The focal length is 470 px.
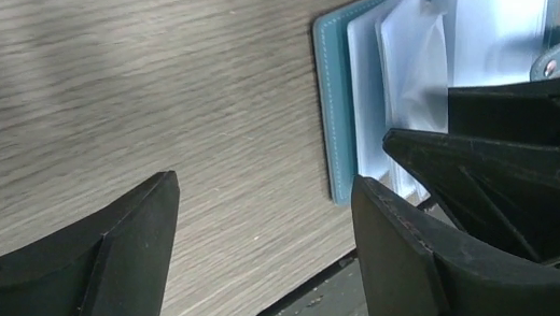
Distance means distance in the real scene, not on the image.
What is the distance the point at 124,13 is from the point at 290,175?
0.112 metres

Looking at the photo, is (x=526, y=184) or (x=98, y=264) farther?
(x=526, y=184)

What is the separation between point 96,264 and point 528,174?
0.521ft

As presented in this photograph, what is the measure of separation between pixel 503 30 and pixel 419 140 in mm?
103

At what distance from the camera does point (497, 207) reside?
7.85 inches

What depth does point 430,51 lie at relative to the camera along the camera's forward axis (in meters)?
0.228

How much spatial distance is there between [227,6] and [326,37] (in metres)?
0.054

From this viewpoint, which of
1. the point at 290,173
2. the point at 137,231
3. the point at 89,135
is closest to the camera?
the point at 137,231

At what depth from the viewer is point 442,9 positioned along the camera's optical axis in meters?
0.234

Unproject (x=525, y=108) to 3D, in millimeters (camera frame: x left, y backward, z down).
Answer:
(-109, -207, -23)

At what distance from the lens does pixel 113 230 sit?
95mm

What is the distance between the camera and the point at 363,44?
0.710 ft

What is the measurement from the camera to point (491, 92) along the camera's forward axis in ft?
0.701

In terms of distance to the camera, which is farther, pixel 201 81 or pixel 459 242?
pixel 201 81

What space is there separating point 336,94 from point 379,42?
3.2 centimetres

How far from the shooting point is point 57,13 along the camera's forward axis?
13.9cm

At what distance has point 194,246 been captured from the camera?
20.6 centimetres

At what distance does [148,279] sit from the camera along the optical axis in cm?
11.3

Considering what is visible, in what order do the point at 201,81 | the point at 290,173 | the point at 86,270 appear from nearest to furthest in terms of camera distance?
the point at 86,270 → the point at 201,81 → the point at 290,173

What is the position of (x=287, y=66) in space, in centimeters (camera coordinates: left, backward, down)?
(-0.3, -20.5, -4.1)

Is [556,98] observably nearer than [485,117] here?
Yes

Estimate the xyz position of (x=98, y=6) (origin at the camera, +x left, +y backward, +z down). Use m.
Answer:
(0.059, -0.146, -0.049)

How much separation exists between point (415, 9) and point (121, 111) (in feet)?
0.485
